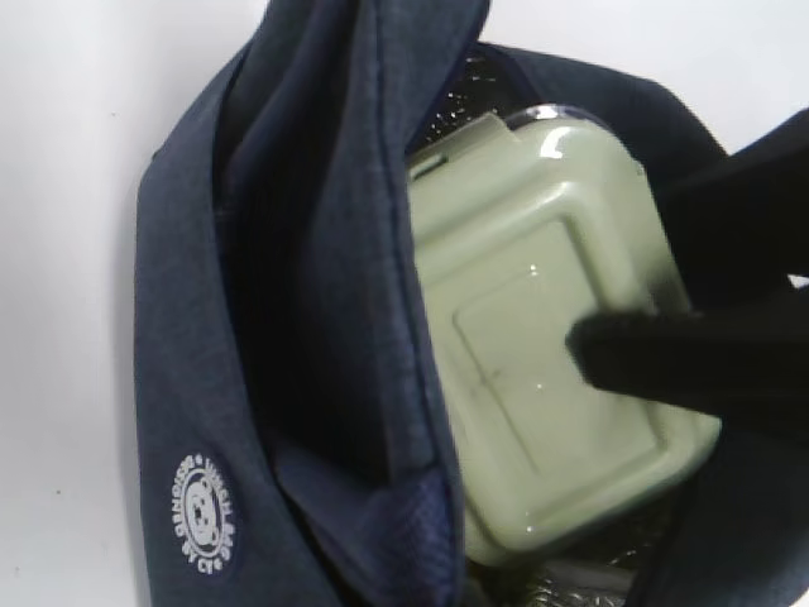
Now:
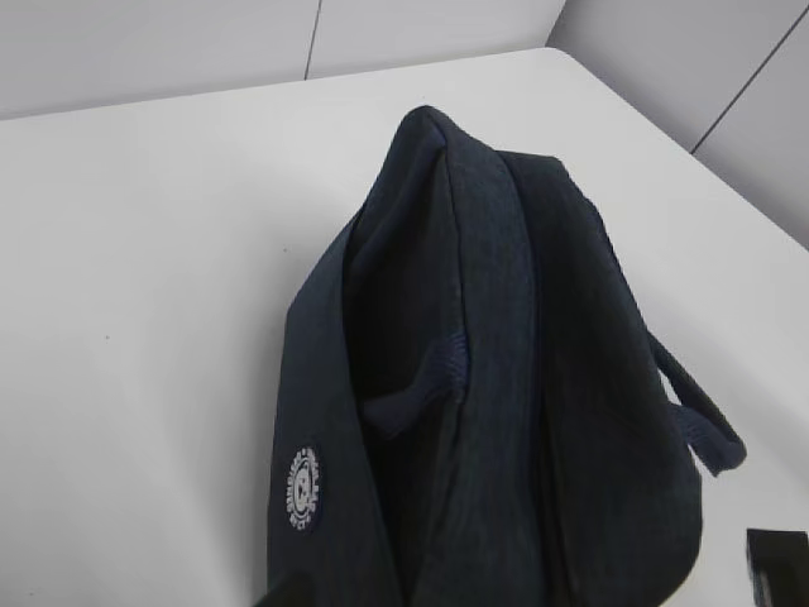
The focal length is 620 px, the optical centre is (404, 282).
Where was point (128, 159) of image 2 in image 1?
out of view
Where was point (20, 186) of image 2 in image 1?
out of view
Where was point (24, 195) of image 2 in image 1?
out of view
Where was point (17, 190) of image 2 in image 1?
out of view
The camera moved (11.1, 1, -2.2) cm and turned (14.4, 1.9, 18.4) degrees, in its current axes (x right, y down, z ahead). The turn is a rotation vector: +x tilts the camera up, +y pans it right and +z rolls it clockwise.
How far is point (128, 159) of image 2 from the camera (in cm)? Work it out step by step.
In image 1: out of view, so can't triangulate
Depth ≈ 43.1 cm
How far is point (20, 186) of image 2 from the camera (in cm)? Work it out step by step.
In image 1: out of view, so can't triangulate
Depth ≈ 39.3 cm
